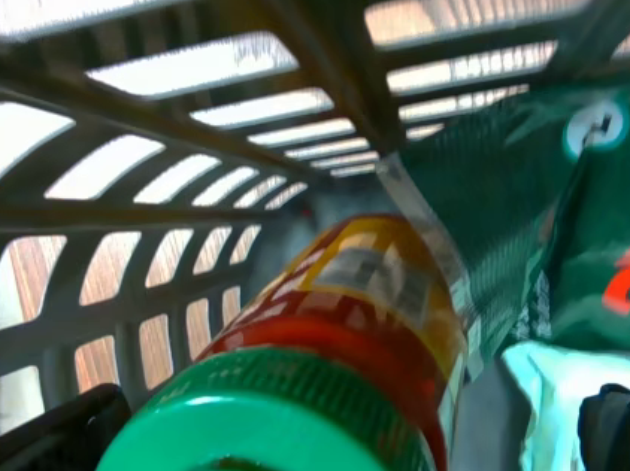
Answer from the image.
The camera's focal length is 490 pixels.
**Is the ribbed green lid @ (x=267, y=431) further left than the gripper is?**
Yes.

